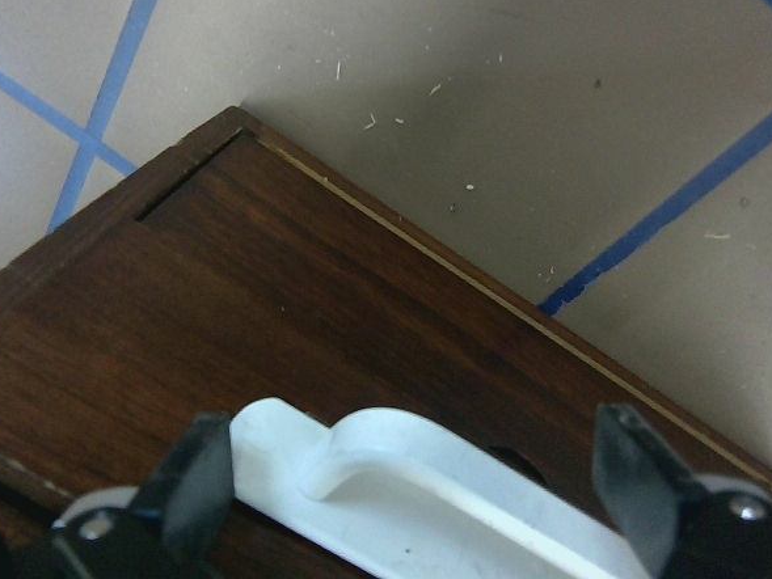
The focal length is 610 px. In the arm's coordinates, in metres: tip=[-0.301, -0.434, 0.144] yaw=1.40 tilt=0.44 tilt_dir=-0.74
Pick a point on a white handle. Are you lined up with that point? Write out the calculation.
White handle: pixel (437, 487)
Going straight down, the gripper lands at: (412, 412)
Error right in the picture ~ 0.010 m
Error up in the picture ~ -0.003 m
Picture right, in the arm's axes = (cos(yaw), sin(yaw)) = (cos(1.40), sin(1.40)) = (0.170, 0.985)
Picture up, in the arm's axes = (-sin(yaw), cos(yaw)) = (-0.985, 0.170)
Move = error right * picture right + error up * picture up = 0.010 * (0.170, 0.985) + (-0.003) * (-0.985, 0.170) = (0.005, 0.009) m
Goal = tip + move = (-0.301, -0.434) + (0.005, 0.009) = (-0.296, -0.425) m
Length of the move = sqrt(0.005**2 + 0.009**2) = 0.010 m
Lined up (within 0.02 m)? 0.010 < 0.02, so yes
